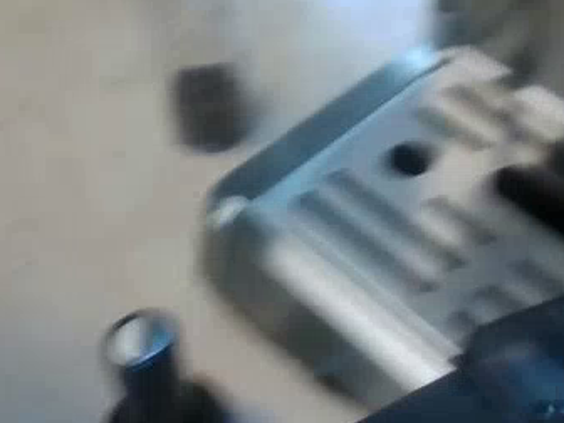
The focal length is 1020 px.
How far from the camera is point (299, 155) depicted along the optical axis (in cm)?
40.9

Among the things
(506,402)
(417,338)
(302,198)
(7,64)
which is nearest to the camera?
(506,402)

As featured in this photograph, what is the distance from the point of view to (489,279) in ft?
1.183

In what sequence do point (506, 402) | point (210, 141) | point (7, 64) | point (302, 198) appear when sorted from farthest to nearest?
point (7, 64)
point (210, 141)
point (302, 198)
point (506, 402)

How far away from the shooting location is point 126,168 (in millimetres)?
491

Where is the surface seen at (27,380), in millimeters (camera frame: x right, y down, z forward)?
(-105, 69, 415)

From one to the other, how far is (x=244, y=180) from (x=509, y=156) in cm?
10.1

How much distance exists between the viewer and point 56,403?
0.406 metres

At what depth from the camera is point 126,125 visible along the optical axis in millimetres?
511

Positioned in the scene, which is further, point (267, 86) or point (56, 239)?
point (267, 86)

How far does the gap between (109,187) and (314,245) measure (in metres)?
0.145

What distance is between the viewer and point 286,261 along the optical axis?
1.233 ft

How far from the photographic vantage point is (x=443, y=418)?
8.34 inches

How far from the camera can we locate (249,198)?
0.394 m

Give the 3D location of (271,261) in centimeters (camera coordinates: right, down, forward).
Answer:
(-0.4, 1.8, 38.0)

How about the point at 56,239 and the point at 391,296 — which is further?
the point at 56,239

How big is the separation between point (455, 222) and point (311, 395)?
0.288 ft

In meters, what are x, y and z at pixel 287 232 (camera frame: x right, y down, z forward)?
(0.002, 0.008, 0.381)

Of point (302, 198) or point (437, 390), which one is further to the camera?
point (302, 198)

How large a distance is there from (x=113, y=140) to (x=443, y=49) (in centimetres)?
16.8

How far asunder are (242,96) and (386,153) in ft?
0.347

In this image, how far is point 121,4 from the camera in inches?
22.71

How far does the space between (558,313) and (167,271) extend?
0.250 meters
